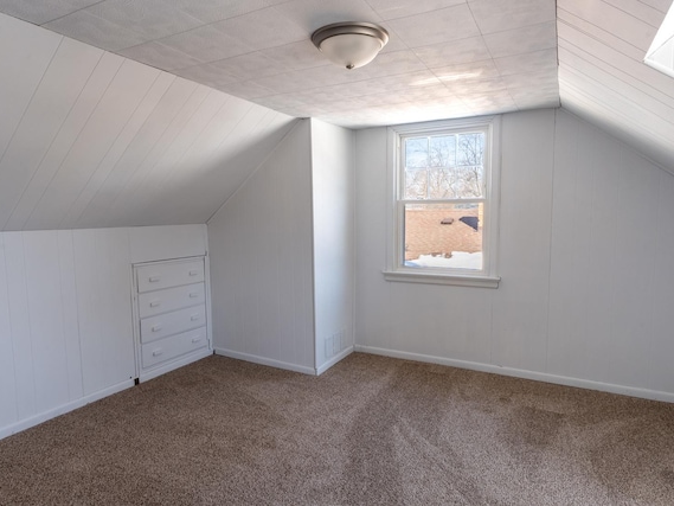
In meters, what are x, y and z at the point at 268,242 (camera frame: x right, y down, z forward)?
(-0.59, -0.09, 3.73)

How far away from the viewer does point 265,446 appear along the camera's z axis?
2514 mm

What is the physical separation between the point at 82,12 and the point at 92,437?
7.63 feet

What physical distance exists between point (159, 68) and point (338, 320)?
97.8 inches

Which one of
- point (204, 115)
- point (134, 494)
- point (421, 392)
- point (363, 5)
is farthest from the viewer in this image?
point (421, 392)

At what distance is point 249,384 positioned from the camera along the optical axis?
341 centimetres

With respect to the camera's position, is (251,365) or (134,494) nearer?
(134,494)

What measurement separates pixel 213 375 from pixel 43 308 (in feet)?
4.48

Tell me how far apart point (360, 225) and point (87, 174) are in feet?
7.43

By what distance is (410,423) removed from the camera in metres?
2.76

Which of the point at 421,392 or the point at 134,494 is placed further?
the point at 421,392

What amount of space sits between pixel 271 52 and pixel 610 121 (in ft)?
6.72

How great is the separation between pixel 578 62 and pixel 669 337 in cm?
213

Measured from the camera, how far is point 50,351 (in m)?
2.88

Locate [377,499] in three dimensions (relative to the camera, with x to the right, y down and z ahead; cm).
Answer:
(19, 116, 204)

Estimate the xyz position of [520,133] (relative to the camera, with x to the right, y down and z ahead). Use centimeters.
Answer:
(141, -92, 334)

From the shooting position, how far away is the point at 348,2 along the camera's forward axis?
60.9 inches

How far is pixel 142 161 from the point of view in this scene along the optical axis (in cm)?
277

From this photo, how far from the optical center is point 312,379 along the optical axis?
3.48 metres

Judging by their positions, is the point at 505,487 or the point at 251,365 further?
the point at 251,365

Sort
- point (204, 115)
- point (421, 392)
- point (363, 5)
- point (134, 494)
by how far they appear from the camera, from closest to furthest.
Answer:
point (363, 5), point (134, 494), point (204, 115), point (421, 392)

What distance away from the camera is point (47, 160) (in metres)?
2.32

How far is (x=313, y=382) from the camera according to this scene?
135 inches
